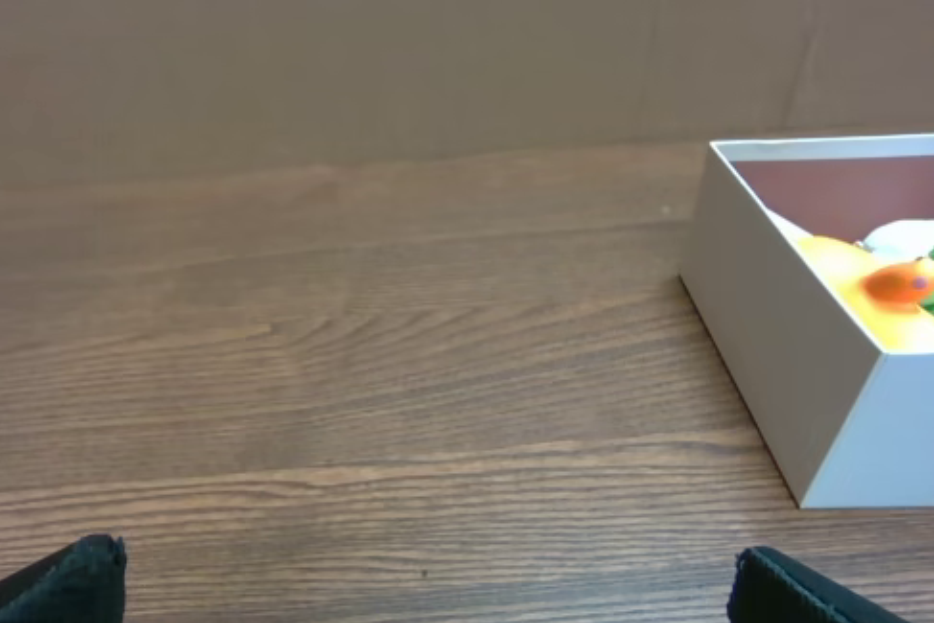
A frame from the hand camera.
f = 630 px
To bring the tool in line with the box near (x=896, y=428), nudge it right.
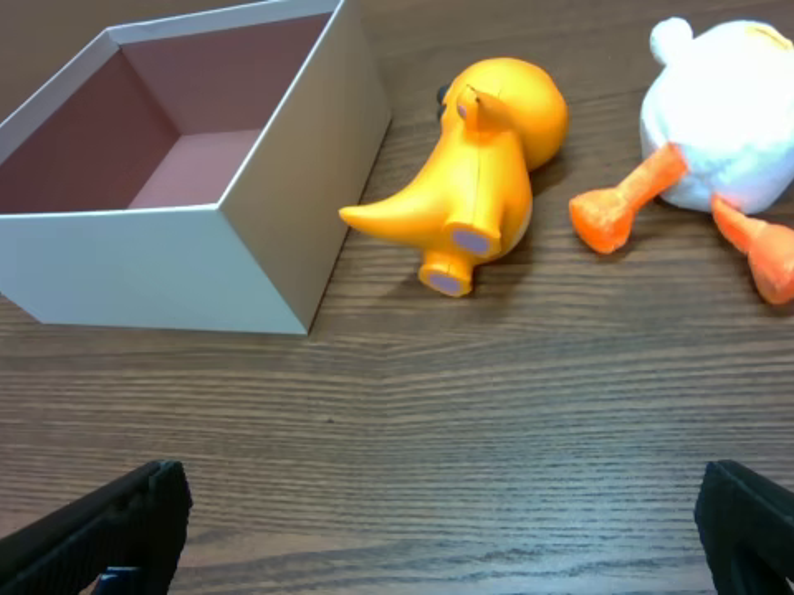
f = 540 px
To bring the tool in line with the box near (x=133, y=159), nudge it left.
